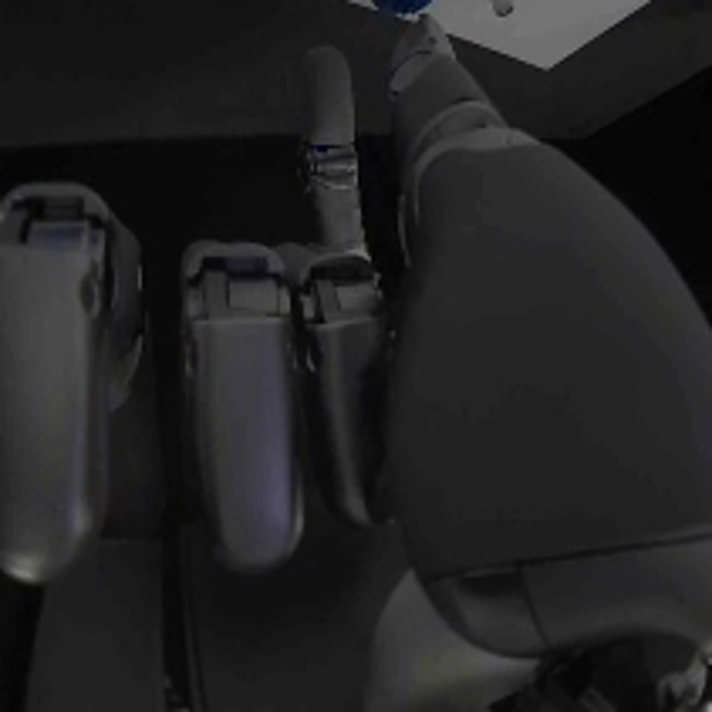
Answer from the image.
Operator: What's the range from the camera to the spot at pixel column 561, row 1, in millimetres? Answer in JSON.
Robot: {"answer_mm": 185}
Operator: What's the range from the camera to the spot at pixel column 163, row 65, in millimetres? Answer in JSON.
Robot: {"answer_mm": 148}
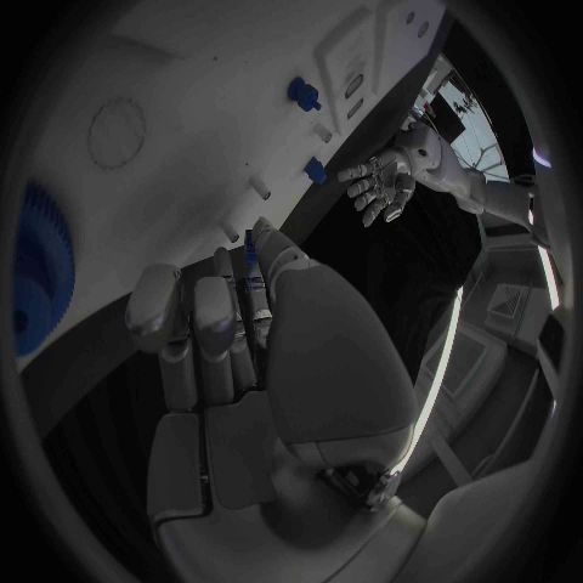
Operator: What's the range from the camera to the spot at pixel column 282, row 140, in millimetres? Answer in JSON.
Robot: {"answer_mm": 110}
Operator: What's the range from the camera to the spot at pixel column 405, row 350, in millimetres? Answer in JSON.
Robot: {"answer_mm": 743}
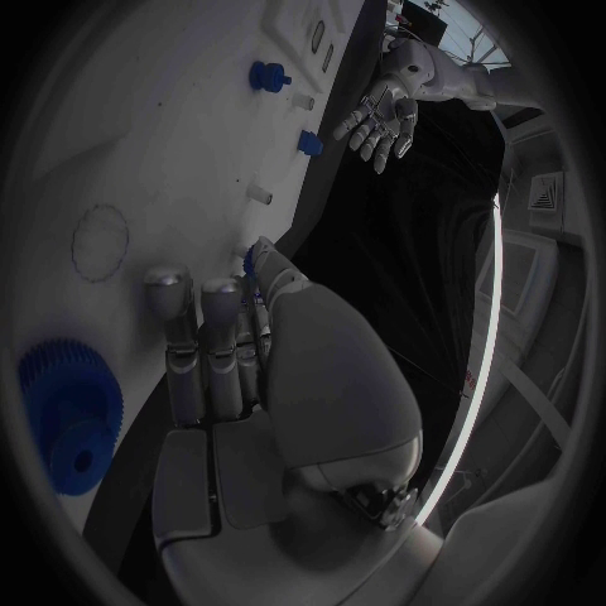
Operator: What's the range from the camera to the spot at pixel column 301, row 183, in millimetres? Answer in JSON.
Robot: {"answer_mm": 229}
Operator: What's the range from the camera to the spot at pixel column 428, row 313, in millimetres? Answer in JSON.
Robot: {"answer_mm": 654}
